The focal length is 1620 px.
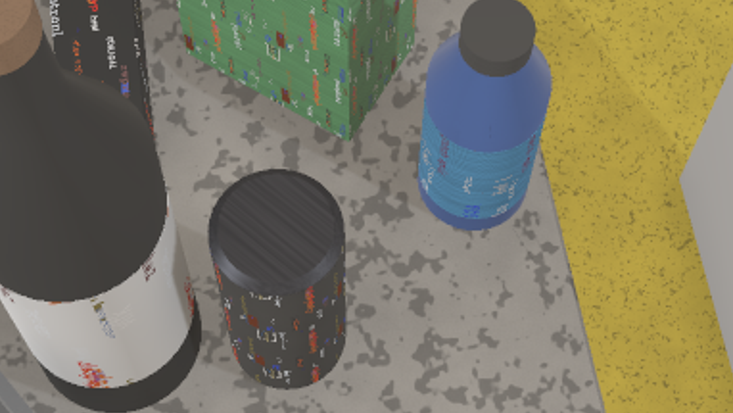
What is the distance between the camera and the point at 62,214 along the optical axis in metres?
0.549

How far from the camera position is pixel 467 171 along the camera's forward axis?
0.711m

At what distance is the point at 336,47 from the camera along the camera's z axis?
70.6cm

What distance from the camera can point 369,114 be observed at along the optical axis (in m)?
0.795

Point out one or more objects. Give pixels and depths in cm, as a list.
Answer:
- can (281, 275): 61.9 cm
- bottle (482, 116): 66.9 cm

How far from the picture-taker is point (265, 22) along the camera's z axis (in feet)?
2.378

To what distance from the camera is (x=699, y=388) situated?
4.731 ft
